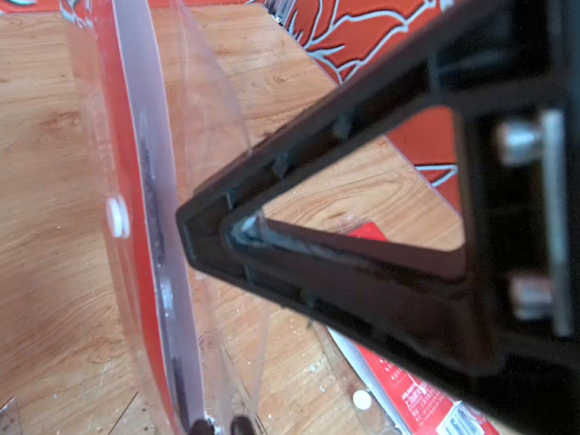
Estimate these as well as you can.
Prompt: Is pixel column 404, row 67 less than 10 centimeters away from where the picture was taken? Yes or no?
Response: Yes

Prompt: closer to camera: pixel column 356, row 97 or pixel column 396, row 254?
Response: Pixel column 356, row 97

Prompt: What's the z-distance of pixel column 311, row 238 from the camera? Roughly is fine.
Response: About 10 centimeters

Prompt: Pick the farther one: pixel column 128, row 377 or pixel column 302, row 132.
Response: Pixel column 128, row 377

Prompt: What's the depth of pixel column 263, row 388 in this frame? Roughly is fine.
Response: About 28 centimeters

